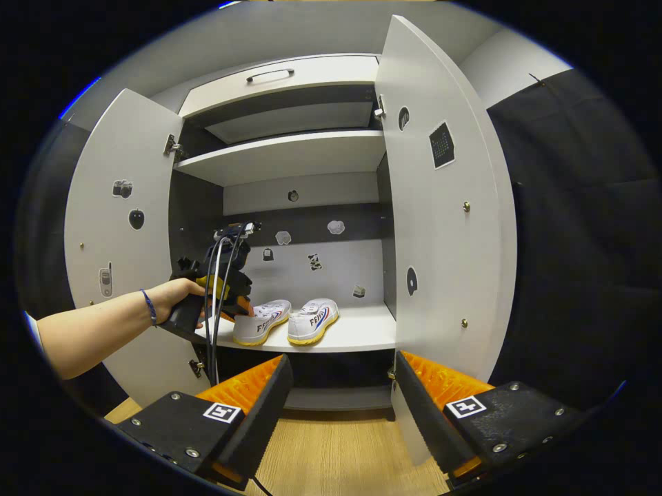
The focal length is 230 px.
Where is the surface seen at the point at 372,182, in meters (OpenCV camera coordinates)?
(0.129, -0.234, 0.652)

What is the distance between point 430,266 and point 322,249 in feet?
1.546

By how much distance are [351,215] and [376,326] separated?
37.0 centimetres

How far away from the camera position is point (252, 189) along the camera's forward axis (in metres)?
0.665

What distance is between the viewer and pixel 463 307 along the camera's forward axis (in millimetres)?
149

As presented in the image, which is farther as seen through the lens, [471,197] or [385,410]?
[385,410]

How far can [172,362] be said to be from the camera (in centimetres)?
31.3

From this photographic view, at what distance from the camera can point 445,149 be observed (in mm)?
153

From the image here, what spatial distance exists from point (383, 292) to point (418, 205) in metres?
0.476

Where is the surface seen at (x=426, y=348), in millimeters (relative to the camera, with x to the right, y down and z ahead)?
(114, 136, 221)

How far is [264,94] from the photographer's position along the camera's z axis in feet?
1.269

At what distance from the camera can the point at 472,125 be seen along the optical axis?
0.104 metres

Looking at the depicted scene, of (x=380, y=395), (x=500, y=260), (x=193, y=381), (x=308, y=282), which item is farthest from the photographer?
(x=308, y=282)

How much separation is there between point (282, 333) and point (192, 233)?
36.8 centimetres

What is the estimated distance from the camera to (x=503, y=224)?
0.101 meters

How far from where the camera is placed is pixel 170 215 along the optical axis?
403mm

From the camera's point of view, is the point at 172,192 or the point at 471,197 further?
the point at 172,192
